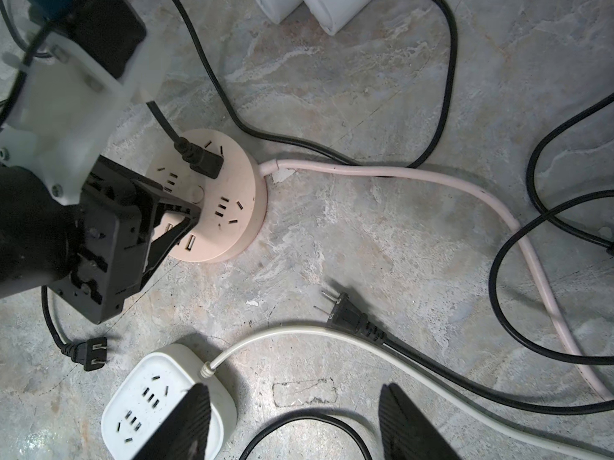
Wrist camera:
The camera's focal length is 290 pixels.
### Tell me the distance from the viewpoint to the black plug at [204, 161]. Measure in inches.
9.1

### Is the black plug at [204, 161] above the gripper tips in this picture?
yes

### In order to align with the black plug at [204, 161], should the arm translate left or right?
left

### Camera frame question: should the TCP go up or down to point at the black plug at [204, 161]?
up

